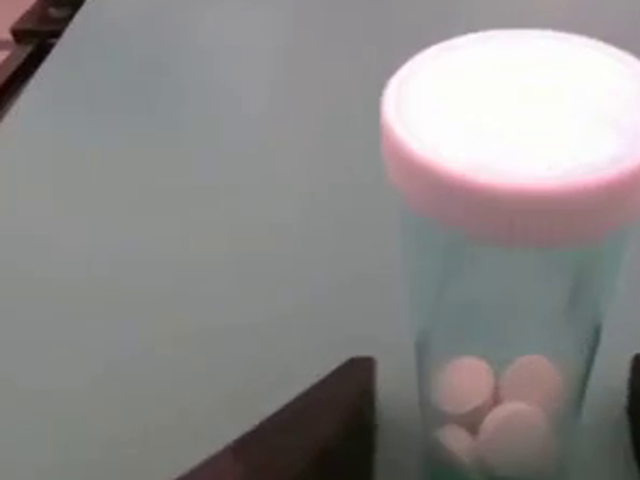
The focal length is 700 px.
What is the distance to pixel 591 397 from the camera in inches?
3.97

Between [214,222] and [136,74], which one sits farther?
[136,74]

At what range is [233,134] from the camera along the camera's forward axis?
16.7 cm

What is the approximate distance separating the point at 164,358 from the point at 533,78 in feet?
0.256

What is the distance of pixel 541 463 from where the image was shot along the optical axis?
85 mm

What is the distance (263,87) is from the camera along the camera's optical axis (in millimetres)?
180

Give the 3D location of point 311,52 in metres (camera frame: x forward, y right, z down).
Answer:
(0.190, -0.001, -0.050)

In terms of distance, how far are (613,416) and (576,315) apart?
3.5 cm

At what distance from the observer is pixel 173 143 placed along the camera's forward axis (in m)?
0.167

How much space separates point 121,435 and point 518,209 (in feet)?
0.252

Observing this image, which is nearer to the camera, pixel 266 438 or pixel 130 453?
pixel 266 438

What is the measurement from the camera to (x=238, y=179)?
154mm

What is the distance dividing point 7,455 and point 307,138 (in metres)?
0.087

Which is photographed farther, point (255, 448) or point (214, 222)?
point (214, 222)

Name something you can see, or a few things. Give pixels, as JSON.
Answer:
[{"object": "small clear medicine bottle", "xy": [529, 261]}]

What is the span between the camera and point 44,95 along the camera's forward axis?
0.619ft

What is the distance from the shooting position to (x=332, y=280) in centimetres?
12.8

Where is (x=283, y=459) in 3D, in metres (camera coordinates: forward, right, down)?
(0.071, -0.003, 0.022)
